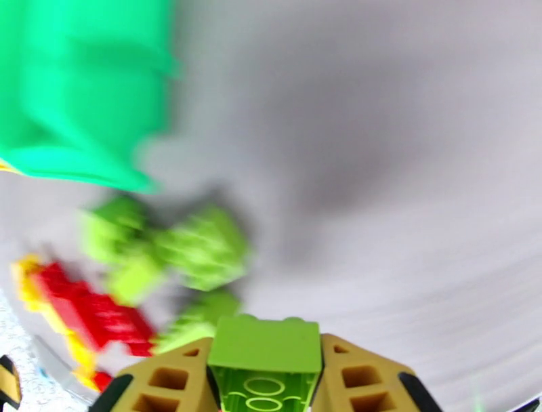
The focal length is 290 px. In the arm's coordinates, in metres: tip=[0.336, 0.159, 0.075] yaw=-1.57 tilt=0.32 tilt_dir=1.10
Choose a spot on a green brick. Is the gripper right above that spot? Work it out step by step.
Green brick: pixel (264, 362)
Going straight down, the gripper lands at: (274, 350)
Error right in the picture ≈ 0.002 m
Error up in the picture ≈ 0.017 m (measured parallel to the ground, though from here the point appears below the landing spot)
Picture right, in the arm's axes = (cos(yaw), sin(yaw)) = (cos(-1.57), sin(-1.57)) = (0.001, -1.000)
Picture up, in the arm's axes = (-sin(yaw), cos(yaw)) = (1.000, 0.001)
Move = error right * picture right + error up * picture up = 0.002 * (0.001, -1.000) + 0.017 * (1.000, 0.001) = (0.017, -0.002) m
New position = tip + move = (0.336, 0.159) + (0.017, -0.002) = (0.353, 0.157) m
Distance to move = sqrt(0.017^2 + (-0.002)^2) = 0.017 m
Lined up (within 0.02 m)? 0.017 < 0.02, so yes
